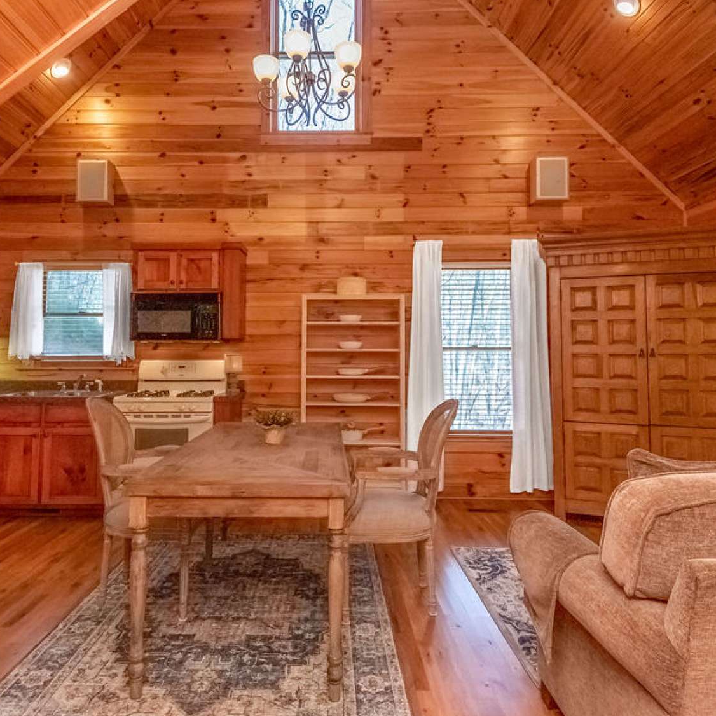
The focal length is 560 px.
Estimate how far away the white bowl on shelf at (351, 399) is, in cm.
489.1
